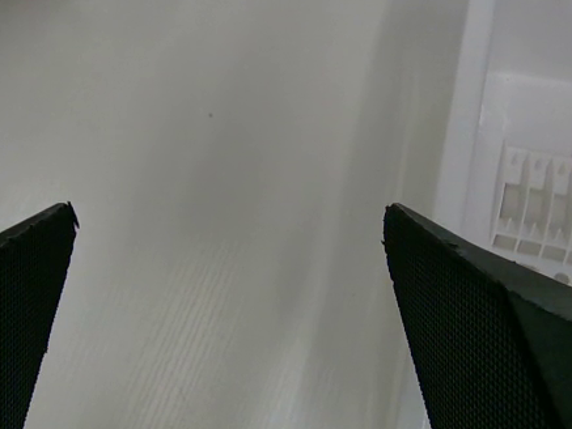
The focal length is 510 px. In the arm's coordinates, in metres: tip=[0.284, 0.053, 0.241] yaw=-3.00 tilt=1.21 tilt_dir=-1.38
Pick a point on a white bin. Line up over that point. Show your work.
White bin: at (547, 185)
Where the gripper would land: (266, 278)
Error right in the picture: about 0.190 m
Error up in the picture: about 0.057 m
Picture right, in the arm's axes = (cos(yaw), sin(yaw)) = (cos(-3.00), sin(-3.00)) = (-0.990, -0.141)
Picture up, in the arm's axes = (-sin(yaw), cos(yaw)) = (0.141, -0.990)
Move = error right * picture right + error up * picture up = 0.190 * (-0.990, -0.141) + 0.057 * (0.141, -0.990) = (-0.180, -0.083) m
Goal = tip + move = (0.284, 0.053) + (-0.180, -0.083) = (0.104, -0.030) m
Distance to move = sqrt((-0.180)^2 + (-0.083)^2) = 0.198 m
Already lined up (within 0.02 m)? 0.198 >= 0.02, so no
